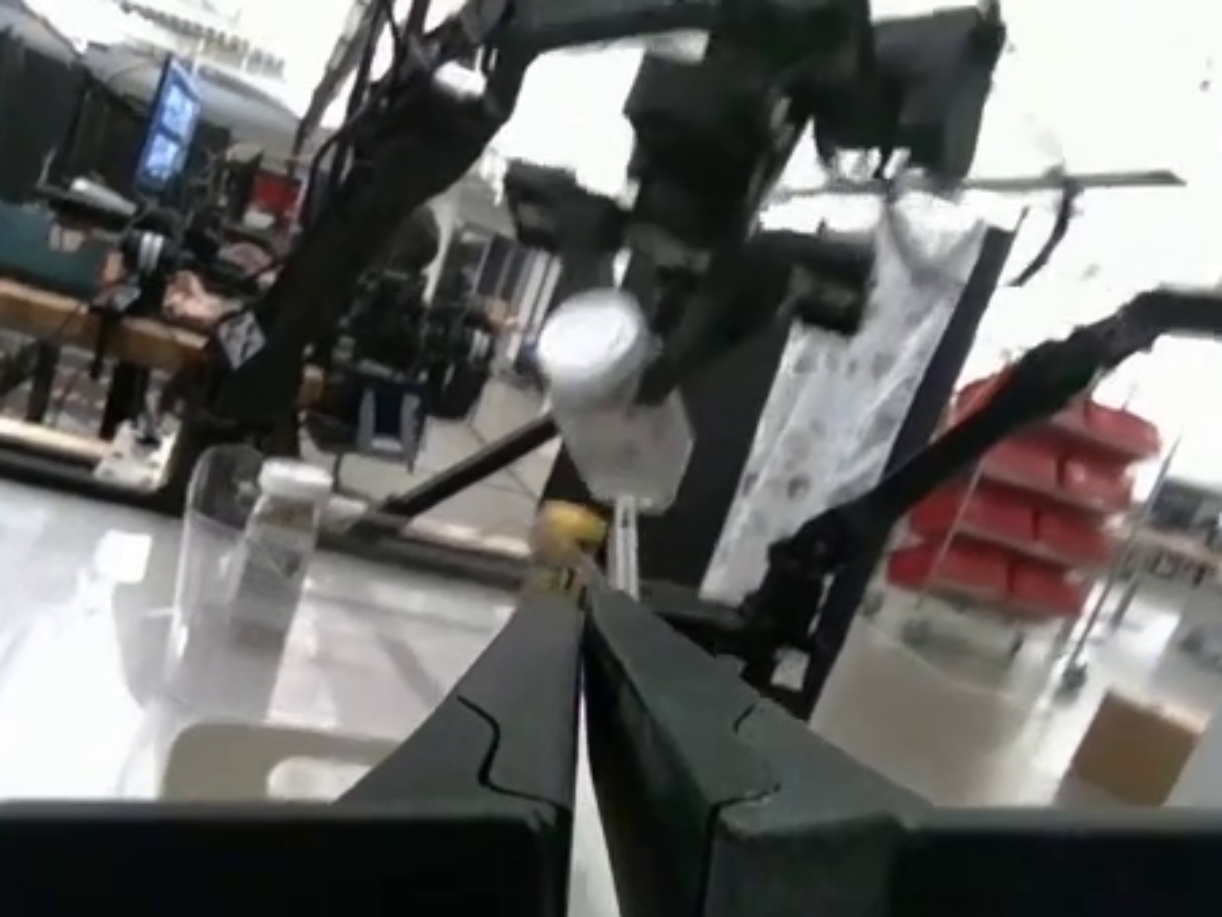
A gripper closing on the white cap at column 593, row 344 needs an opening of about 5.0 centimetres.
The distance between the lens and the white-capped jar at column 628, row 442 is 39.2 centimetres.
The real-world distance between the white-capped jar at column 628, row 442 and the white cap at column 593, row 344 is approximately 4.9 centimetres.
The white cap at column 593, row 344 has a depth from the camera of 36.9 centimetres.
